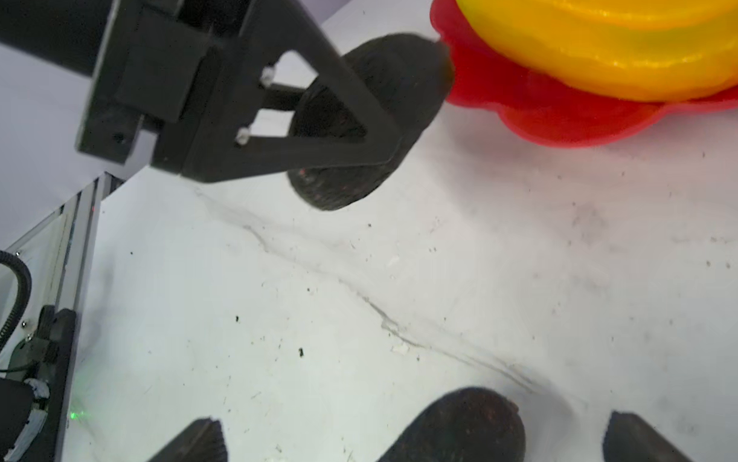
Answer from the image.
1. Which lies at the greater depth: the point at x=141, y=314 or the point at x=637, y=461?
point at x=141, y=314
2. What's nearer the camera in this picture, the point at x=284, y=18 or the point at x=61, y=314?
point at x=284, y=18
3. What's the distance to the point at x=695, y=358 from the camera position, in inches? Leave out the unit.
6.5
